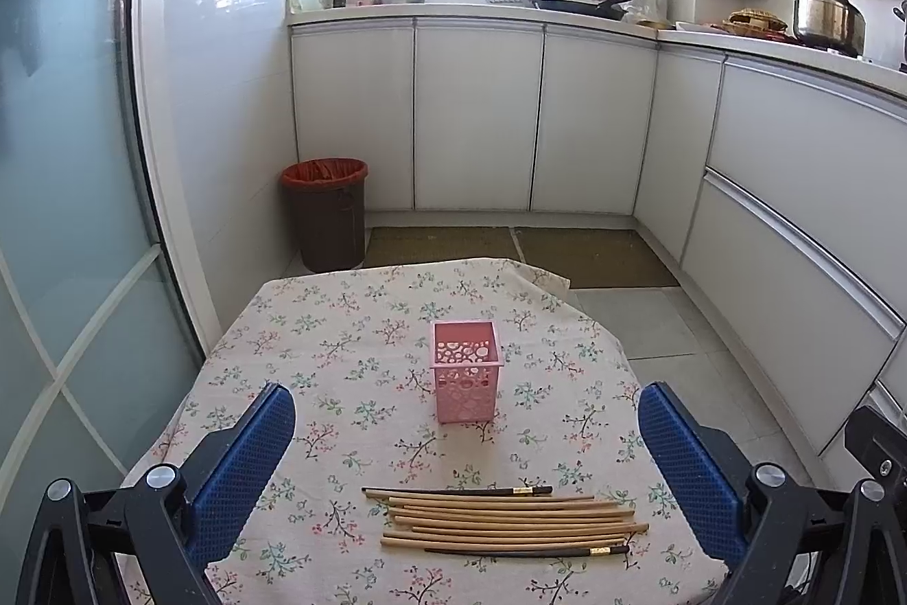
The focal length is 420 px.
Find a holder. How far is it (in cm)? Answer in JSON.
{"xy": [466, 382], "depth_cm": 44.5}
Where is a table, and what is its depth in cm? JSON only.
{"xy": [304, 584], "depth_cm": 28.9}
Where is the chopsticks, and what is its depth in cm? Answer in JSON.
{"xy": [503, 518], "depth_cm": 37.1}
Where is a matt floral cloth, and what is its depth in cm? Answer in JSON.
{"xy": [345, 591], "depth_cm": 29.1}
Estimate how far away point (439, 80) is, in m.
1.230
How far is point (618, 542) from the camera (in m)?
0.342
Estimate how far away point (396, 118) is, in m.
1.285
